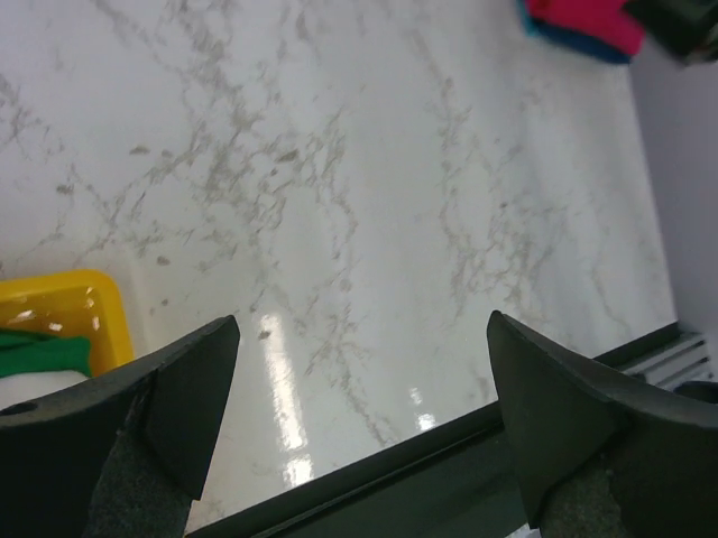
range to the surface at <498, 426> - 51.4 cm
camera range gap the surface at <254, 61> over the surface at <565, 406> - 31.8 cm
d(the folded blue t-shirt at pixel <570, 40>, the surface at <583, 241>) - 28.8 cm
the folded blue t-shirt at pixel <570, 40> camera distance - 62.2 cm
